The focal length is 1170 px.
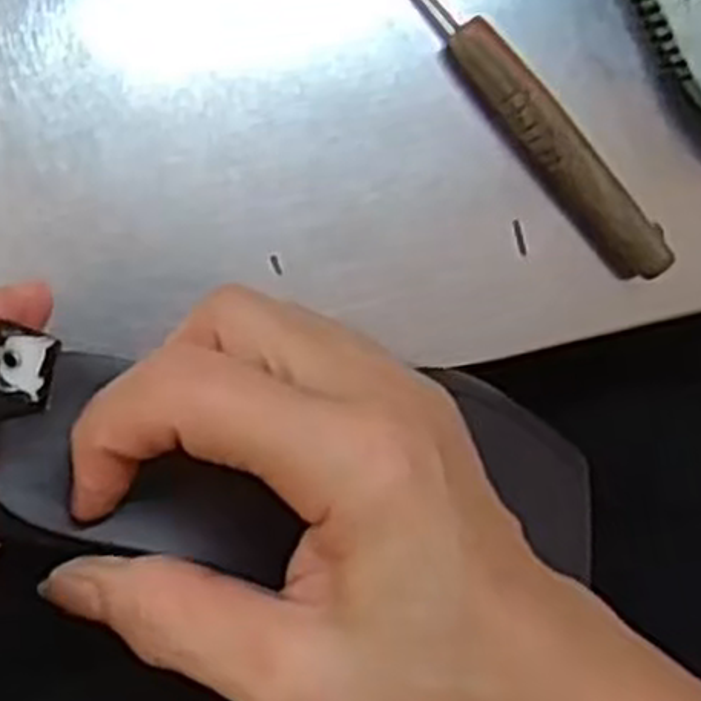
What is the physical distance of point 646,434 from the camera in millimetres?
509

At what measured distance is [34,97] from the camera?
0.354 metres

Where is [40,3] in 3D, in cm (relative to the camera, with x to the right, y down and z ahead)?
(-9.8, -10.9, 35.5)

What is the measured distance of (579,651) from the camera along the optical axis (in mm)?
273

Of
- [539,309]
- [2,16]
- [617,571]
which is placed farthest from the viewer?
[617,571]

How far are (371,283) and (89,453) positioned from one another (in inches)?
5.96

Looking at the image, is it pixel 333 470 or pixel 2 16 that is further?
pixel 2 16

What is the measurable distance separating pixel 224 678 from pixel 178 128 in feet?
0.592

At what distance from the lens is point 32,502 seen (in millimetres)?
267

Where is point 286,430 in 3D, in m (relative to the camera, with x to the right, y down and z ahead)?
(-0.013, 0.016, 0.241)

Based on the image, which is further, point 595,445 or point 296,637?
point 595,445

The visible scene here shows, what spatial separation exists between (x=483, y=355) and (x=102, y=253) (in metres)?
0.128

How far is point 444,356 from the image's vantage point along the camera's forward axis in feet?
1.257

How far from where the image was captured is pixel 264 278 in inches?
14.59

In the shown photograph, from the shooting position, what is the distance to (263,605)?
256 millimetres

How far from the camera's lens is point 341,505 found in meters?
0.244

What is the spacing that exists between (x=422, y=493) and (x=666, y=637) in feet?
0.970

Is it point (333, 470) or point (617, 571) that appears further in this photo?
point (617, 571)

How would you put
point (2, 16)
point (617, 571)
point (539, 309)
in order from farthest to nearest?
point (617, 571), point (539, 309), point (2, 16)

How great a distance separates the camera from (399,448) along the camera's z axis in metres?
0.247

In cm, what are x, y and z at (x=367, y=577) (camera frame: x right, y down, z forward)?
(0.3, 4.7, 24.8)

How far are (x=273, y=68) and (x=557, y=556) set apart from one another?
0.583 feet

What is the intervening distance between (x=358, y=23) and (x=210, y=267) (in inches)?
3.66
